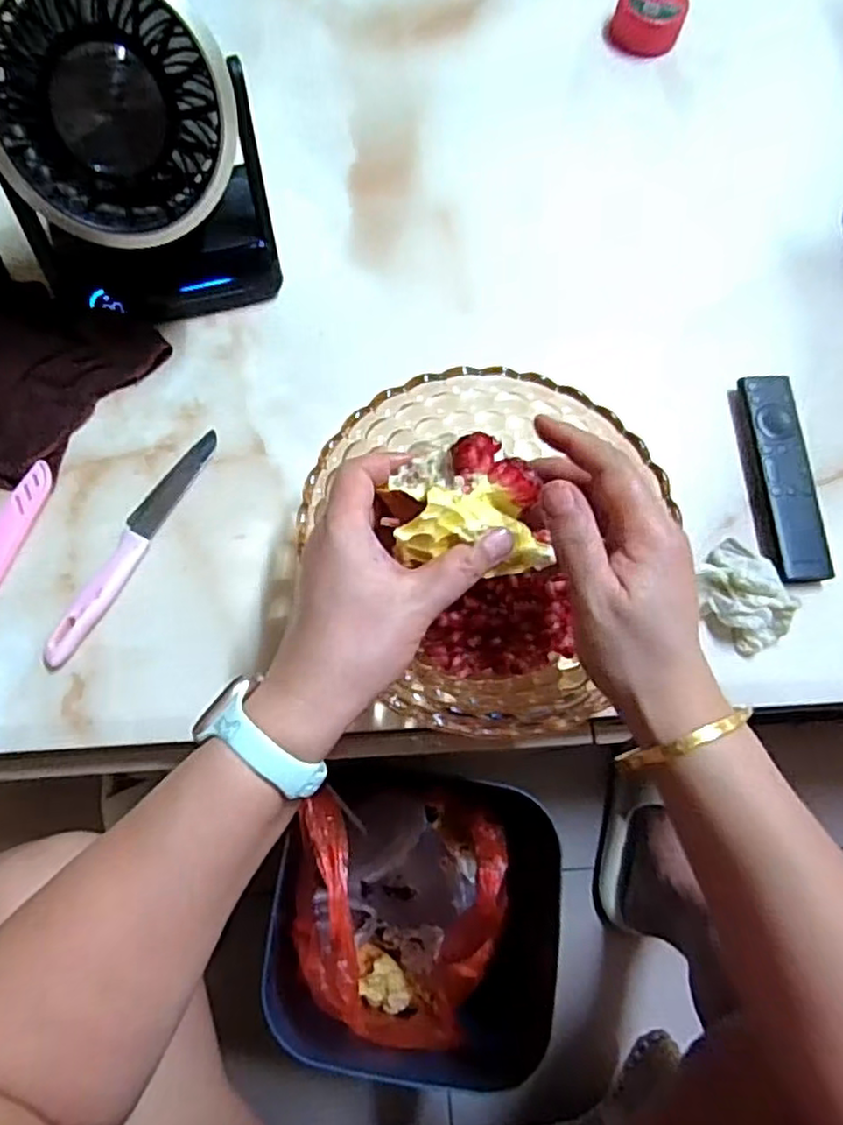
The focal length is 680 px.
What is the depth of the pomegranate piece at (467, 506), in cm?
35.2
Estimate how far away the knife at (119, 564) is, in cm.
47.5
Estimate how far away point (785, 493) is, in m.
0.485
